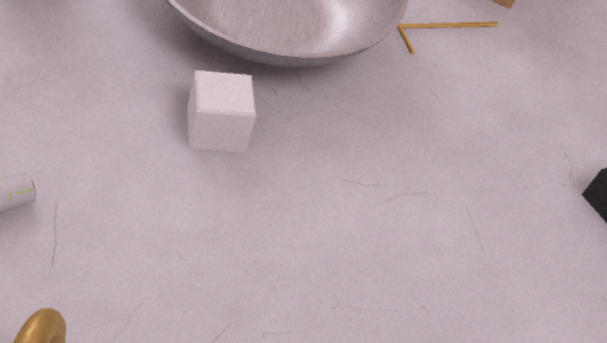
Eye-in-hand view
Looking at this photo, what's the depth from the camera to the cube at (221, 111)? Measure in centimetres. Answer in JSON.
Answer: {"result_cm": 41.2}
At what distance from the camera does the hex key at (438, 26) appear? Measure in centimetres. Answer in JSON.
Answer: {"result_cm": 54.0}
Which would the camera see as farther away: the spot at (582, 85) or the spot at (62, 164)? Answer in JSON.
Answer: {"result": "spot at (582, 85)"}
